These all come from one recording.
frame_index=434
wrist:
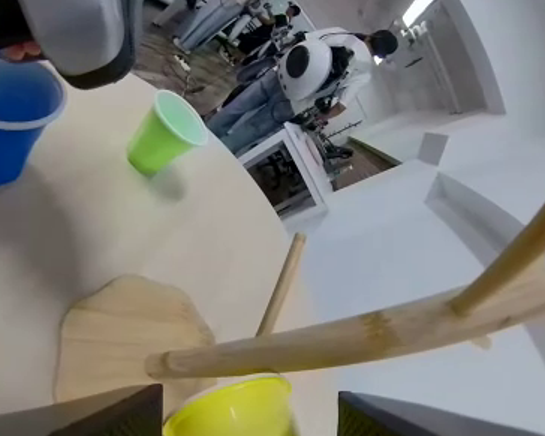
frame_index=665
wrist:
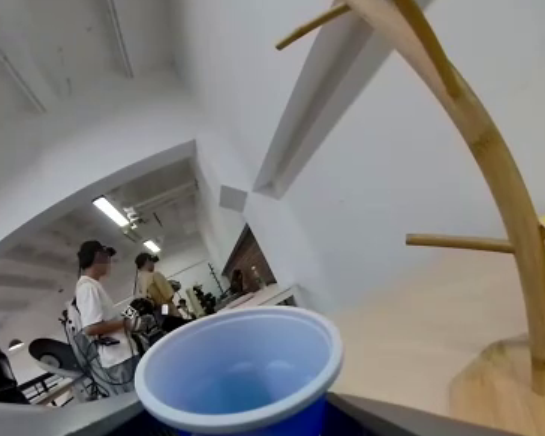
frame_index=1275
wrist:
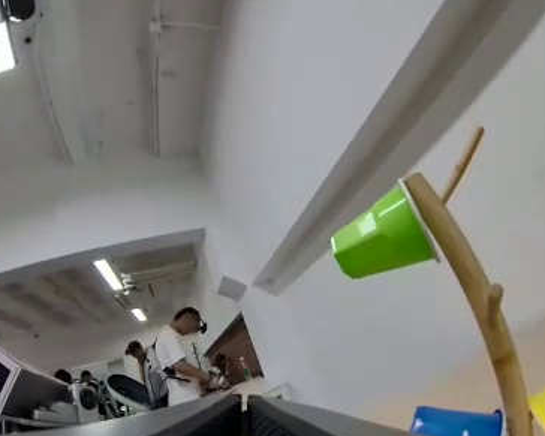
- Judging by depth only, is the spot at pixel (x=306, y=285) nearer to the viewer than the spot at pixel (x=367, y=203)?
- no
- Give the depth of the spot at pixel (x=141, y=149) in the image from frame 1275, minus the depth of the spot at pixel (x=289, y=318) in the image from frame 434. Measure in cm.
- 190.1 cm
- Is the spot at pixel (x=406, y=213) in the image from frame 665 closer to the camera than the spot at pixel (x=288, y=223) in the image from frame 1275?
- yes
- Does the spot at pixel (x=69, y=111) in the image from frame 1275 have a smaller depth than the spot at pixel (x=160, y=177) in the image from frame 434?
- no
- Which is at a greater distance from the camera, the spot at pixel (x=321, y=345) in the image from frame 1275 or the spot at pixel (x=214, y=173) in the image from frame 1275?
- the spot at pixel (x=214, y=173) in the image from frame 1275
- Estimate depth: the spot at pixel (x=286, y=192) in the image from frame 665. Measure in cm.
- 159.5 cm
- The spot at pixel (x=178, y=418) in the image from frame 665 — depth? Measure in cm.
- 3.9 cm
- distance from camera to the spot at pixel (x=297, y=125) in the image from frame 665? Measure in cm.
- 118.2 cm
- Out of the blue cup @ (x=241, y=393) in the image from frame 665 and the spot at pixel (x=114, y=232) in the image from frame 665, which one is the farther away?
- the spot at pixel (x=114, y=232) in the image from frame 665
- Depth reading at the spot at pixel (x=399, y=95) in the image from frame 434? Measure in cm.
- 429.0 cm
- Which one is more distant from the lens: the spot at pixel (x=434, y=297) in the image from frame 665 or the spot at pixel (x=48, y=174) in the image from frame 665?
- the spot at pixel (x=48, y=174) in the image from frame 665
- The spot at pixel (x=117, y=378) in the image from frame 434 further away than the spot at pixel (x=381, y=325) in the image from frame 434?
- yes
